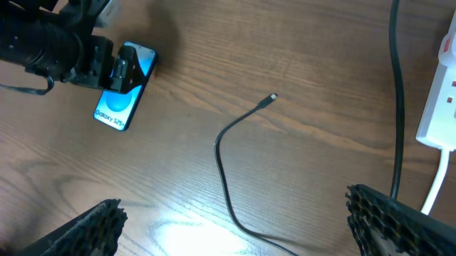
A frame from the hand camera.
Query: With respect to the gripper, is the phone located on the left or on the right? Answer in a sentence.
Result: From the hand's current position, the phone is to the left.
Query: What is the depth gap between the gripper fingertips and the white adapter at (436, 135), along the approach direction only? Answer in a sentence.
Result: In the gripper's forward direction, the gap from the tips to the white adapter at (436, 135) measures 19.2 centimeters.
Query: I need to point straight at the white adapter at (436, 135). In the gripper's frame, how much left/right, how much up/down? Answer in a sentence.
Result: Aligning the claw with the white adapter at (436, 135) in the tool frame takes 26.7 centimeters to the right and 6.0 centimeters down.
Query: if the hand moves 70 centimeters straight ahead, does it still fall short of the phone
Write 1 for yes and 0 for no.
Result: 0
